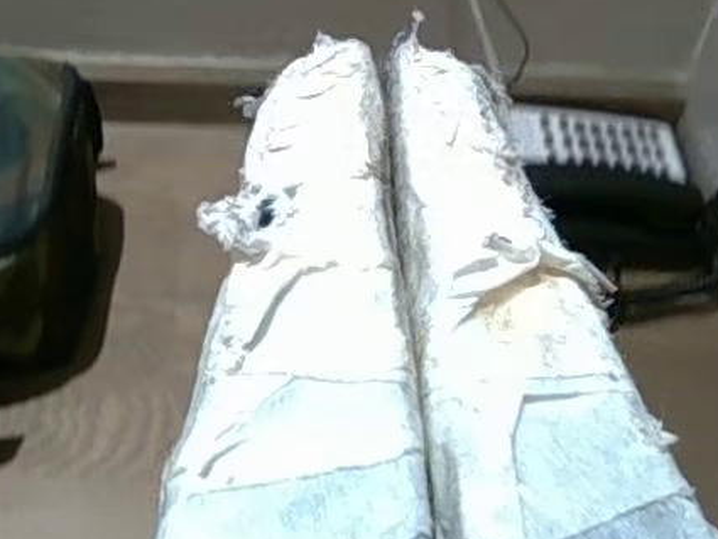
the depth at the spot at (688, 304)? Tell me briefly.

Depth: 37.3 inches.

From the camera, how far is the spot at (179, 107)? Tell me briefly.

39.9 inches from the camera.

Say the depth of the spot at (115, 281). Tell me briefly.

About 36.1 inches.

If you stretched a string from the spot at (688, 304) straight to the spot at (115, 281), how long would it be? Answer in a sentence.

I'd say 19.1 inches.

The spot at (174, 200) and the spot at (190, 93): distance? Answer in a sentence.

I get 4.1 inches.

